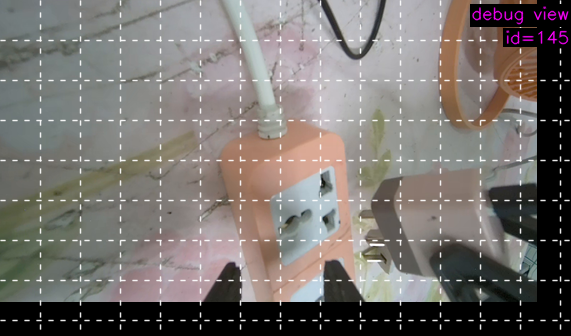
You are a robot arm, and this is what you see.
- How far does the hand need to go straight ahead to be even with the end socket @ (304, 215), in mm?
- 21mm
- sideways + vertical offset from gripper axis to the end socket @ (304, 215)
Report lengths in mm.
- Right 10mm / up 9mm
